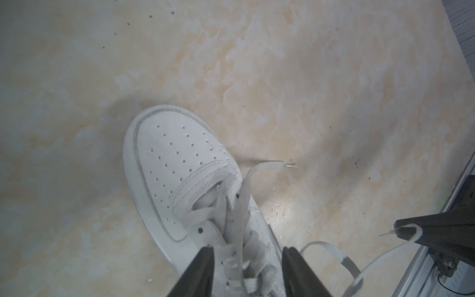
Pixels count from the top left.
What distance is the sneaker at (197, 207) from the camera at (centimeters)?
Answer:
12.2 cm
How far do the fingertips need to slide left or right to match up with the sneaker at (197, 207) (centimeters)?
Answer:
3.4 cm left
